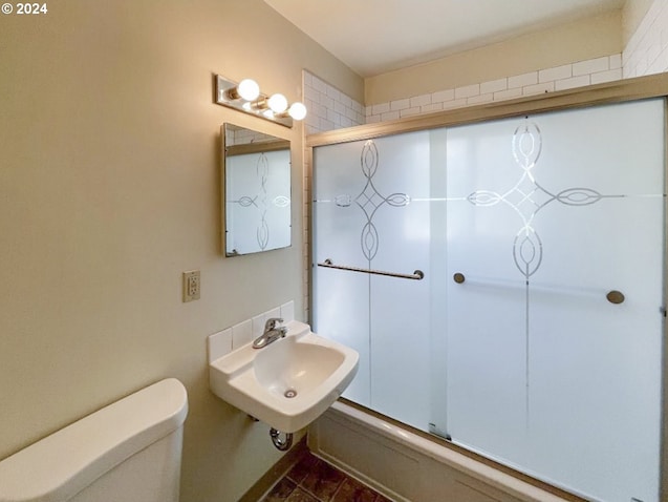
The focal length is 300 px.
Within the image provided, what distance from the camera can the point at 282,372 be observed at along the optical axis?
1461 millimetres

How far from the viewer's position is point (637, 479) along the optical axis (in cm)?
109

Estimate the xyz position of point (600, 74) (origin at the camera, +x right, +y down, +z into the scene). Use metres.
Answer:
(1.42, -0.94, 1.59)

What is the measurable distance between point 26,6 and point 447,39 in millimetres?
1876

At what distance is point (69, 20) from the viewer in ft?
2.67

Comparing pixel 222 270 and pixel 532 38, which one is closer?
pixel 222 270

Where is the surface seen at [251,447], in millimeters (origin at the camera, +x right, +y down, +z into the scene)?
(-394, 937, 1424)

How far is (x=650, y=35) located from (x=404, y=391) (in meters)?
1.91

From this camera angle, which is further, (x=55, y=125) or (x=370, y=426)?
(x=370, y=426)

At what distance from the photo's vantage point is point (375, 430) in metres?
1.52

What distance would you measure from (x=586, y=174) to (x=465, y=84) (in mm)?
1131

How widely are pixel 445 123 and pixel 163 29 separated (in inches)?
46.0

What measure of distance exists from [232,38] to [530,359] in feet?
6.13

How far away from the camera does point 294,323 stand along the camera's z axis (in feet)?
5.32

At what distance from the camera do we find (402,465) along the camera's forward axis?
4.73 feet

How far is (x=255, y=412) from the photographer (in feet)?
3.58

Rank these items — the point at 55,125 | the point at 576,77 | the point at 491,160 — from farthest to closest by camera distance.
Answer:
the point at 576,77, the point at 491,160, the point at 55,125

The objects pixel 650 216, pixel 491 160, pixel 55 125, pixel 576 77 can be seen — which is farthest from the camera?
pixel 576 77

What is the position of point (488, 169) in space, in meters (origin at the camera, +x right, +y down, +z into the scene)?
(0.69, -0.36, 1.33)

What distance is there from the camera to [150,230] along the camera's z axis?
1.02 meters

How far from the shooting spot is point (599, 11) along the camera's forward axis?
1509 mm

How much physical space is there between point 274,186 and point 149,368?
933mm

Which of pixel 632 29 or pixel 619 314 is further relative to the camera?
pixel 632 29
